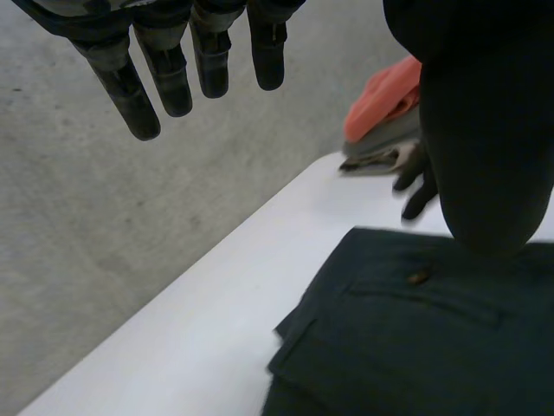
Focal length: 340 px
From the camera, how far is the garment near column 385, row 117? [cm] No need to be exact. Return JSON.
Answer: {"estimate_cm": 61}
What's the depth of the surface at column 66, row 256 in this frame? [cm] No need to be exact. Return JSON.
Answer: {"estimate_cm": 58}
What is the distance between the camera and the surface at column 144, row 196? [cm] No need to be exact. Return JSON.
Answer: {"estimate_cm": 67}
Please give distance of the surface at column 341, row 31 from the garment near column 385, row 117. [cm] No need to be exact. Return JSON.
Answer: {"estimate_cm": 63}
Work out which of the surface at column 267, row 123 and the surface at column 96, row 363 is closer to the camera. Return JSON.
Answer: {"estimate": "surface at column 96, row 363"}
Of the surface at column 95, row 162 and the surface at column 341, row 31, which one is farther from the camera? Return JSON.
Answer: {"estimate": "surface at column 341, row 31"}
